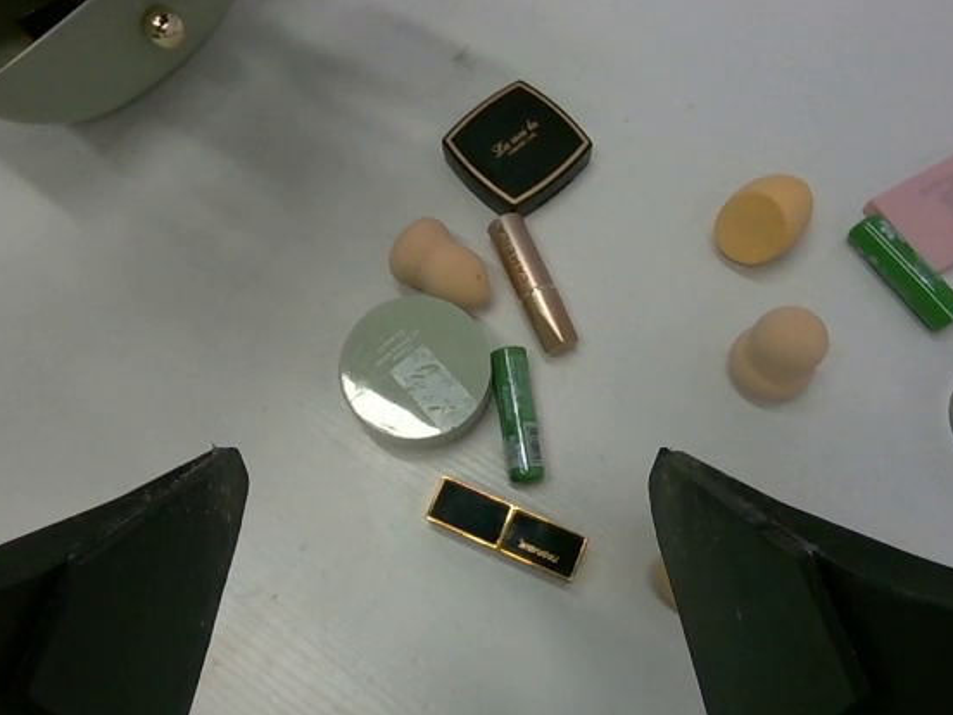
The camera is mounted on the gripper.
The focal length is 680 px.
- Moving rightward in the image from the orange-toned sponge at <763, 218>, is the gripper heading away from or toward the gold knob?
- Away from.
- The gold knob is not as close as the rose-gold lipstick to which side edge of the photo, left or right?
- Right.
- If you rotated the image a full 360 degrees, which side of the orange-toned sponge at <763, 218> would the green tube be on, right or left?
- Left.
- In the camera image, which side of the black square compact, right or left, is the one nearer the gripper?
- Left.
